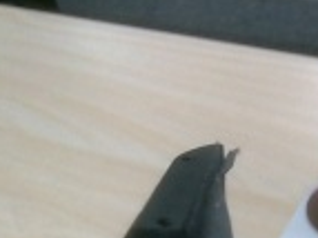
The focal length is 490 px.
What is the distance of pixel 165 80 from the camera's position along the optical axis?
1.103 feet

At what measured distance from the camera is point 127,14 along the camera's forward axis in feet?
5.31

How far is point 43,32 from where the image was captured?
41.2 centimetres

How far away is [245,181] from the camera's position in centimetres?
25.9

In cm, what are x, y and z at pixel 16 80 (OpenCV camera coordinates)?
(-9.5, -2.5, 37.3)

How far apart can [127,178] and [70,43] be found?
0.15 metres

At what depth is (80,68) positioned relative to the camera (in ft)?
1.21

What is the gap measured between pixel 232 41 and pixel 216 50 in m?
1.11

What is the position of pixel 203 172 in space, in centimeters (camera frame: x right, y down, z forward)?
(0.8, 1.0, 8.9)

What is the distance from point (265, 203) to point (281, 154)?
0.113 ft

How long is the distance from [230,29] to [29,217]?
1.25 m

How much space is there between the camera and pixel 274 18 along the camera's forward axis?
4.711 ft

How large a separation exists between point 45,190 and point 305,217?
0.640 ft

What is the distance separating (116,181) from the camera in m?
0.28

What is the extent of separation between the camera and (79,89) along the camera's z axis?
34.9cm

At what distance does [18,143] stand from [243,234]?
0.518ft

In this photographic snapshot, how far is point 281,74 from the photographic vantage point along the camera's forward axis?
31.4 centimetres

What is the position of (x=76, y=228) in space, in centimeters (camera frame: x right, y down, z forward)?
(-4.1, 5.7, 26.6)
